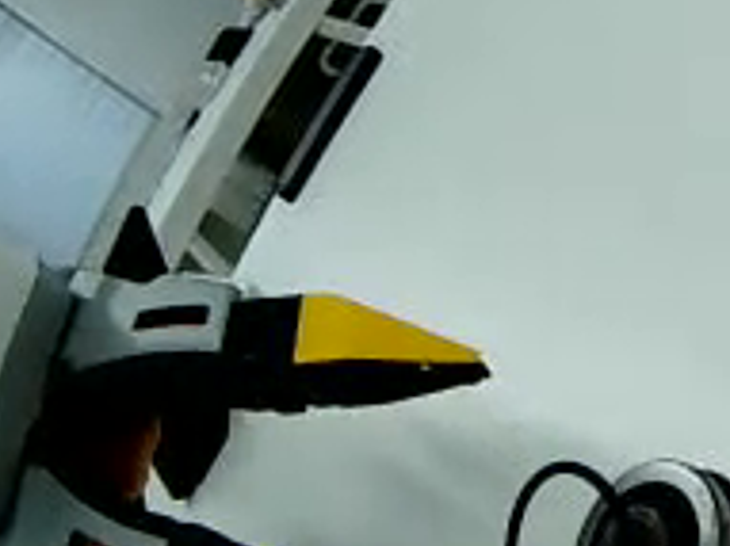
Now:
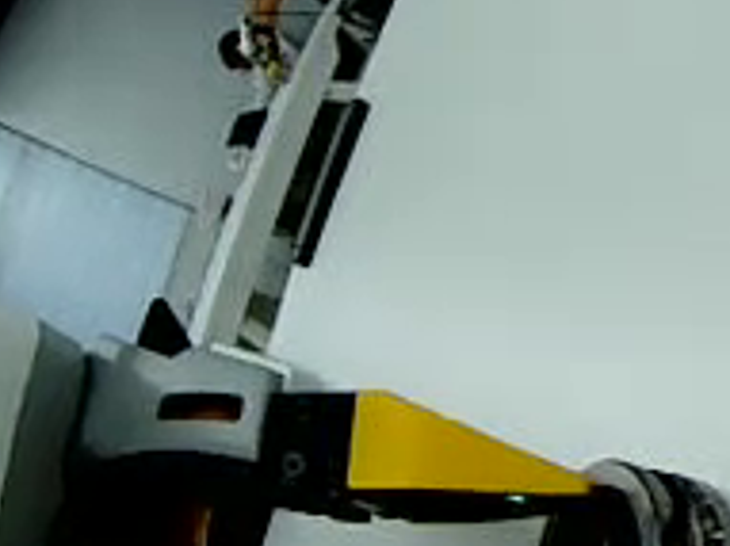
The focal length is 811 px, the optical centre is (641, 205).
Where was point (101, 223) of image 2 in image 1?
[64, 111]
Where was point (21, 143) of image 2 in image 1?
[2, 16]
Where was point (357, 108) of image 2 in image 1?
[368, 57]
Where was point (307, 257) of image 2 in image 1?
[292, 194]
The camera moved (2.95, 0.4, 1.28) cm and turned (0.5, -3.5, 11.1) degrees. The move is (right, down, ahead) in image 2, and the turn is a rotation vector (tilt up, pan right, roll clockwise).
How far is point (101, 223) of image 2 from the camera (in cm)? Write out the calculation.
Match in image 1: (64, 111)
Lens distortion: too large to triangulate
Depth ~ 348.7 cm
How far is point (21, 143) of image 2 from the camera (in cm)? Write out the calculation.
Match in image 1: (2, 16)
Lens distortion: too large to triangulate
Depth ~ 332.1 cm
